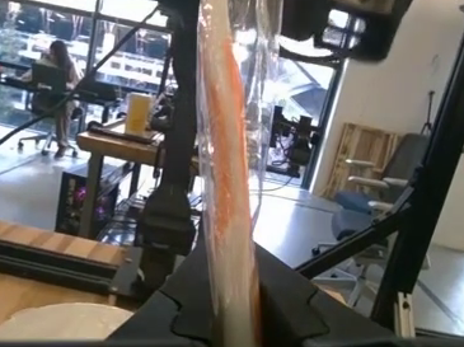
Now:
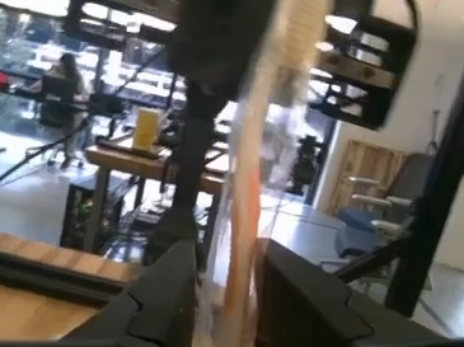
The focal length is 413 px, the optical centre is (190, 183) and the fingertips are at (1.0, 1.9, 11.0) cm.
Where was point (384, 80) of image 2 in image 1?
[384, 5]
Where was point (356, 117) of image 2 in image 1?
[354, 51]
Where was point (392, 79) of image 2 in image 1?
[393, 2]
